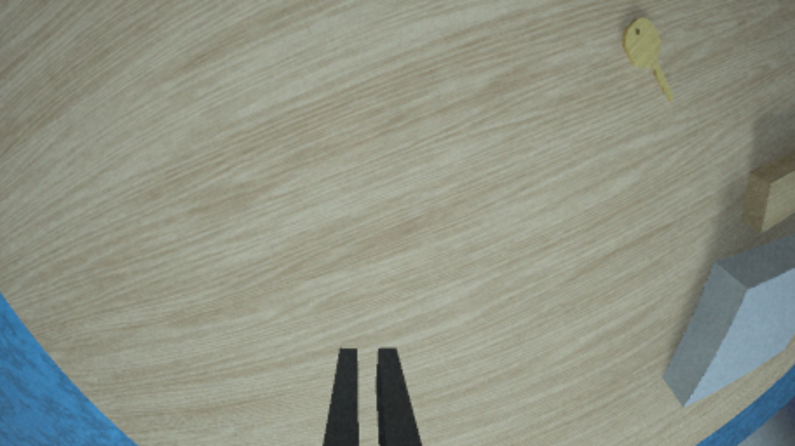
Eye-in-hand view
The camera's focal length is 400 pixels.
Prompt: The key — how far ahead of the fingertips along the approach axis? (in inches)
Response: 4.6

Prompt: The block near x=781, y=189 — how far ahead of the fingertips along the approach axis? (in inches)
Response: 3.8

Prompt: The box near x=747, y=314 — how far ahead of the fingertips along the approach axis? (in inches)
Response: 2.9

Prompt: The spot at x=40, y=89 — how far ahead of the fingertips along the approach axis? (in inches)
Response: 4.5

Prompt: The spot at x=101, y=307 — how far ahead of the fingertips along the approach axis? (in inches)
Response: 4.6

